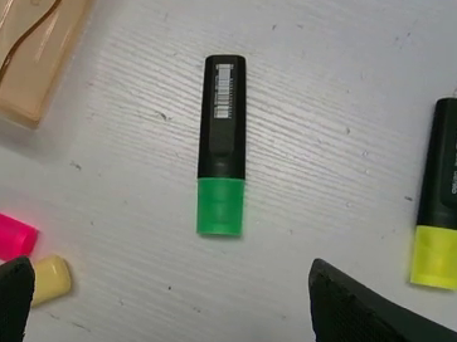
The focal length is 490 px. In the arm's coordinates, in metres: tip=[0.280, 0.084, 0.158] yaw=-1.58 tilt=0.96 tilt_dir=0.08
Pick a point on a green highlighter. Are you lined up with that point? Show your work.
Green highlighter: at (223, 146)
Where the gripper would land if it went straight down: (211, 259)
Offset right in the picture ≈ 0.007 m
Offset up in the picture ≈ 0.064 m
Picture right, in the arm's axes = (cos(yaw), sin(yaw)) = (cos(-1.58), sin(-1.58)) = (-0.009, -1.000)
Picture up, in the arm's axes = (-sin(yaw), cos(yaw)) = (1.000, -0.009)
Move = offset right · picture right + offset up · picture up = 0.007 · (-0.009, -1.000) + 0.064 · (1.000, -0.009) = (0.064, -0.008) m
Goal = tip + move = (0.280, 0.084) + (0.064, -0.008) = (0.344, 0.076) m
Distance to move = √(0.064² + (-0.008)²) = 0.064 m
Lined up (within 0.02 m)? 0.064 ≥ 0.02, so no
